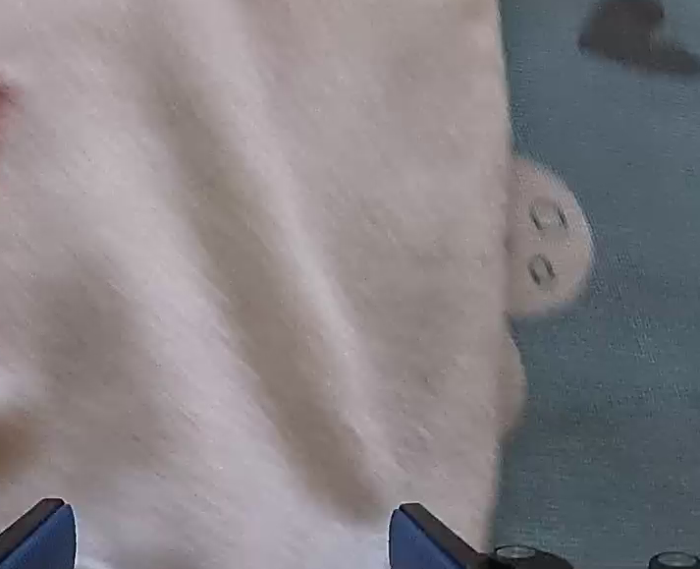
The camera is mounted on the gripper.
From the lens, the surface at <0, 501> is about 0.158 m away.
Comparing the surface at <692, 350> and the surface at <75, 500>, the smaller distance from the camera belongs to the surface at <75, 500>.
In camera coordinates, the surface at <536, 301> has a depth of 0.189 m.
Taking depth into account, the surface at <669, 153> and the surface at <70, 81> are 0.178 m apart.
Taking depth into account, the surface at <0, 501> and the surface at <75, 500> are 0.020 m apart.
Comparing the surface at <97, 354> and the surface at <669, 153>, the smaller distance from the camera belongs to the surface at <97, 354>.
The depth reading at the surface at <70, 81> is 0.192 m.
